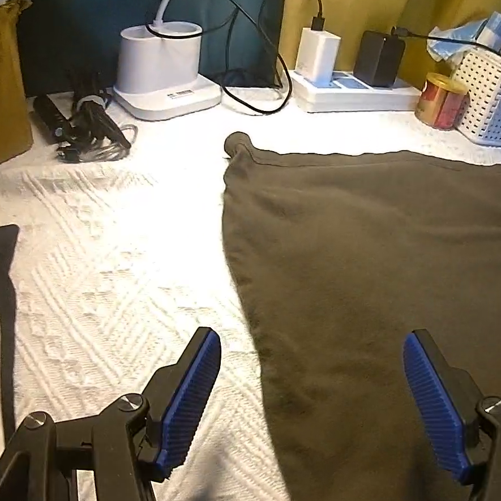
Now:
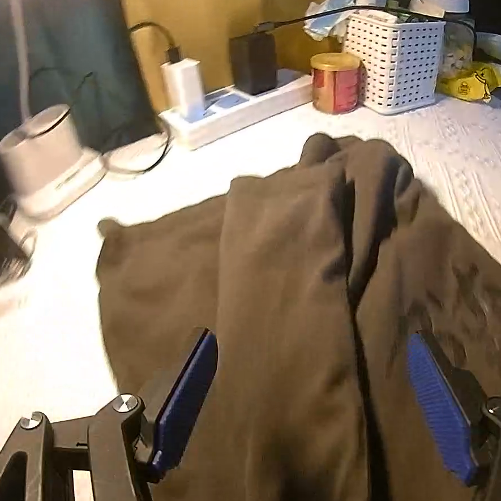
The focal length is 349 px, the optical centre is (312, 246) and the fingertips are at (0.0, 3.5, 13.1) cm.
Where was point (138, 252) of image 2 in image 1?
[268, 174]
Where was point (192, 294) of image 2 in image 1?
[328, 225]
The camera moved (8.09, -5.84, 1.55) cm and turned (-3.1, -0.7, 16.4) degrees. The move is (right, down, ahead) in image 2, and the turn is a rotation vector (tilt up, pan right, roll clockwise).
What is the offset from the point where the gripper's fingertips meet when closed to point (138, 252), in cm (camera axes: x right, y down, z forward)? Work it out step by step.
Same point in image 1: (268, 174)
Lens distortion: too large to triangulate
Depth by eye ≈ 22.8 cm
Right of the camera ≈ -12.5 cm
Down from the camera ≈ 0.4 cm
From the fingertips = (right, down, depth) - fingertips = (-12.5, 0.4, 22.8) - (0.0, 3.5, 13.1) = (-12.5, -3.1, 9.7) cm
Between the fingers? no
